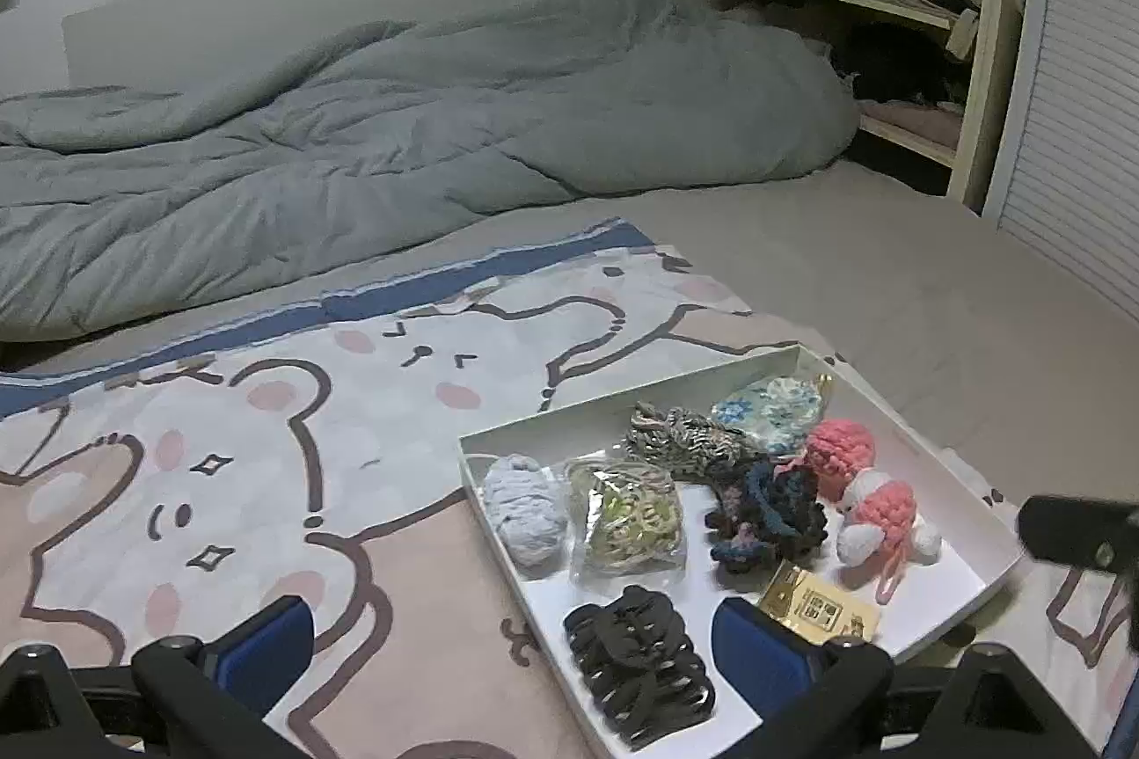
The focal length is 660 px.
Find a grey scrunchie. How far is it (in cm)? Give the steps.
Pixel: (528, 519)
Edge pixels: (494, 525), (557, 488)
Size in pixels = √((557 − 494)² + (525 − 488)²) = 73 px
Real size ≈ 4.8 cm
Distance from the camera = focal length × real size / size in pixels = 660 × 4.8 / 73 = 43.4 cm
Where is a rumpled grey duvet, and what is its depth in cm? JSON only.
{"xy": [339, 163], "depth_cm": 80.7}
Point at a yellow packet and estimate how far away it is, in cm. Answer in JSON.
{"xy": [822, 611], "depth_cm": 35.0}
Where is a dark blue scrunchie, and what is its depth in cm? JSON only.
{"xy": [770, 514], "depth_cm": 38.3}
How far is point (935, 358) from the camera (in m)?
0.63
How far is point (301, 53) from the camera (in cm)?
94.6
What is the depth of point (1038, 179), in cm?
80.2
